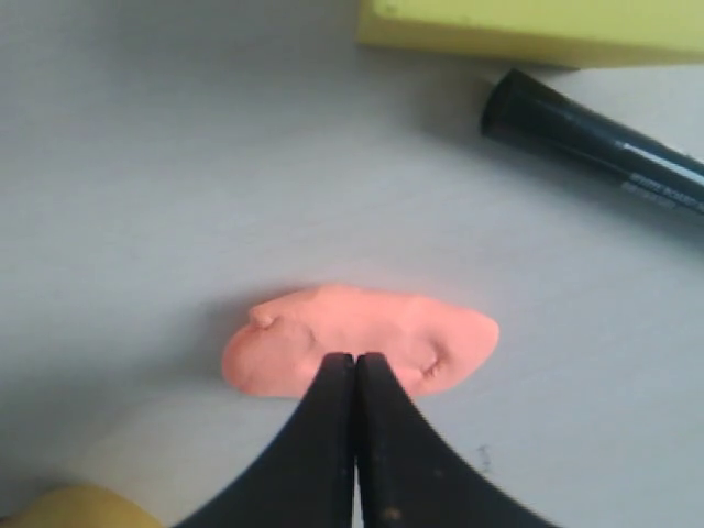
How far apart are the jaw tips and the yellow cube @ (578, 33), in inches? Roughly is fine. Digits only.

3

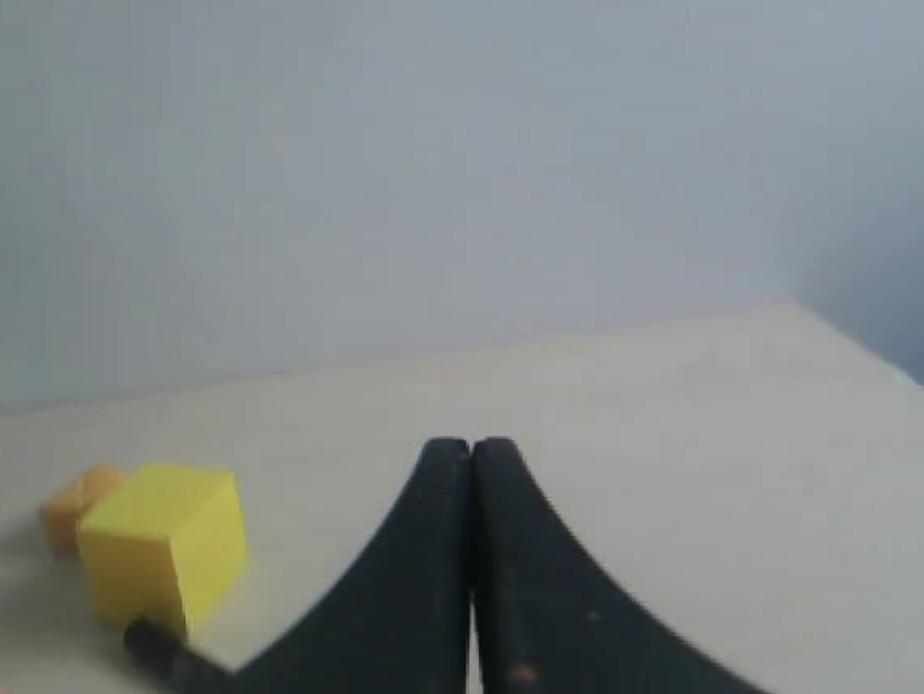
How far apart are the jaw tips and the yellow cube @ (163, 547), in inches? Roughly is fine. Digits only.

14

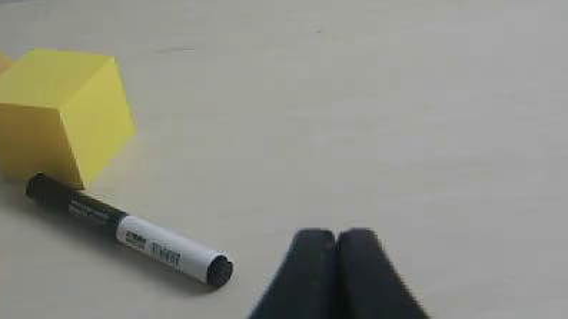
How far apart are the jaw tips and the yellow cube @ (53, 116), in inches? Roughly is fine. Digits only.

13

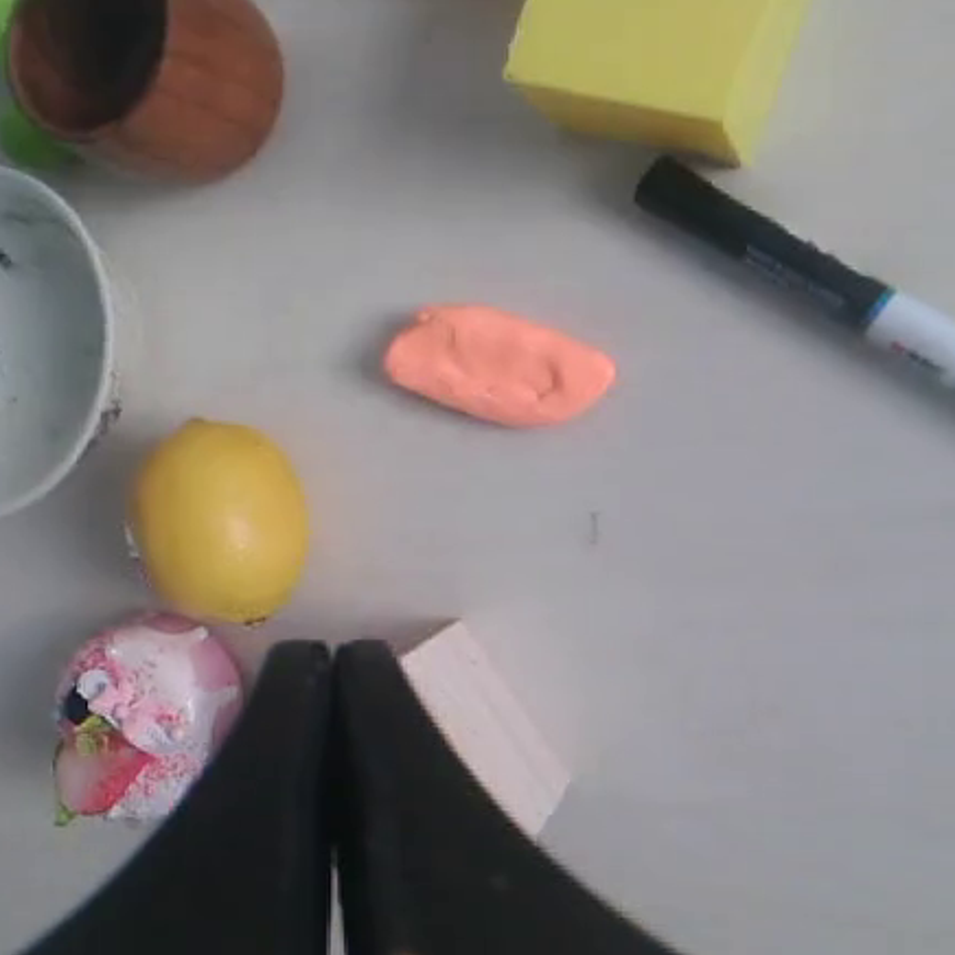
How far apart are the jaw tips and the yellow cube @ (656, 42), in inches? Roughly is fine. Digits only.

9

